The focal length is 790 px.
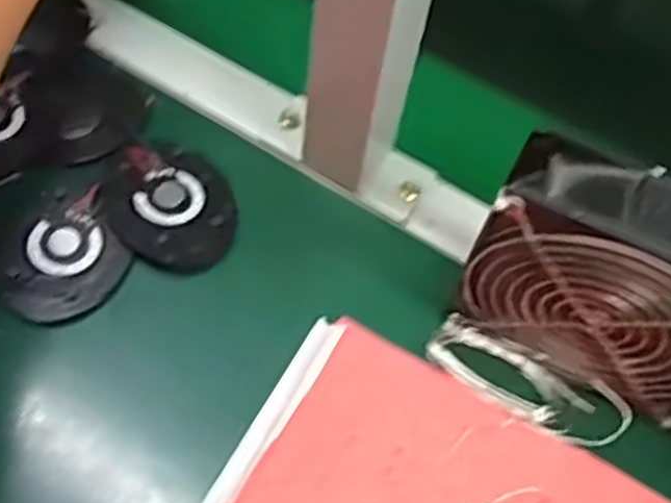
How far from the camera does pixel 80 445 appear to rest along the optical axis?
14.43 inches

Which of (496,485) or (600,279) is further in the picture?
(496,485)

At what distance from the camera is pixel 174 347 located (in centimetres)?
40.1

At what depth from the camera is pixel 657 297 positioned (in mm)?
330

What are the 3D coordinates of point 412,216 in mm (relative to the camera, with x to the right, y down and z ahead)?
(42, -20, 450)

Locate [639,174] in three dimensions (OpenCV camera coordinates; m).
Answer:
(0.122, -0.031, 0.330)

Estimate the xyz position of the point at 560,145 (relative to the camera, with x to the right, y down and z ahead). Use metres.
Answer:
(0.094, -0.044, 0.341)

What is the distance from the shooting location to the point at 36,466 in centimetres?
36.0

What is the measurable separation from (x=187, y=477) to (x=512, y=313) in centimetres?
17.0

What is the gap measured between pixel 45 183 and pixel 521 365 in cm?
26.9

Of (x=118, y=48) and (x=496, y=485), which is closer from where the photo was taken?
(x=496, y=485)

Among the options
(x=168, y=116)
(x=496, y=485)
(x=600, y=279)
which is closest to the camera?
(x=600, y=279)

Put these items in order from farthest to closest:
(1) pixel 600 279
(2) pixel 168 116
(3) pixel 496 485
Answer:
(2) pixel 168 116, (3) pixel 496 485, (1) pixel 600 279

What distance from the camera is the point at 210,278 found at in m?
0.42

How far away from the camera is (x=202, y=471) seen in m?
0.37

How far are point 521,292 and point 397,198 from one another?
0.11 m

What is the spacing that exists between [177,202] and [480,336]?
0.578 feet

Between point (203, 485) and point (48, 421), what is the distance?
0.08m

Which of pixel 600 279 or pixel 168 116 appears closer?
pixel 600 279

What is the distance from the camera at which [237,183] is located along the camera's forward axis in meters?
0.44

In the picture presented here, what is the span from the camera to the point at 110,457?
36.5 centimetres

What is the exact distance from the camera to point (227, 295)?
418 millimetres

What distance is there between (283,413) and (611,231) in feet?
0.56
